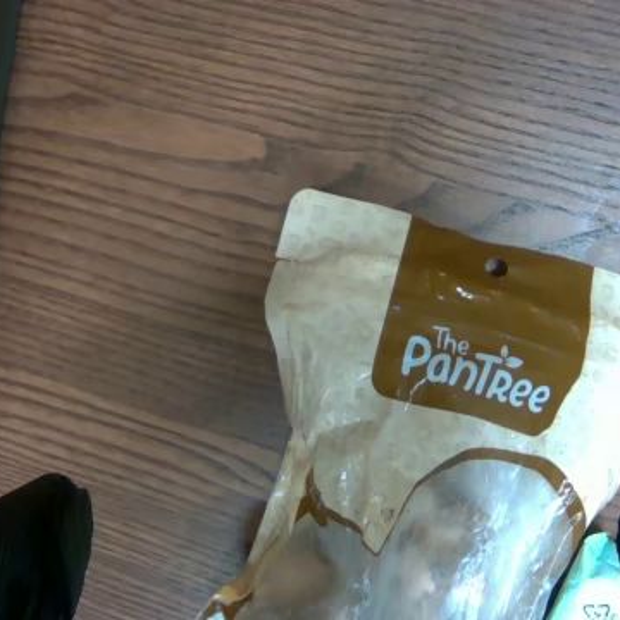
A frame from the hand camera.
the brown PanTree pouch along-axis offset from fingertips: 86 mm
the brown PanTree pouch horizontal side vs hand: right
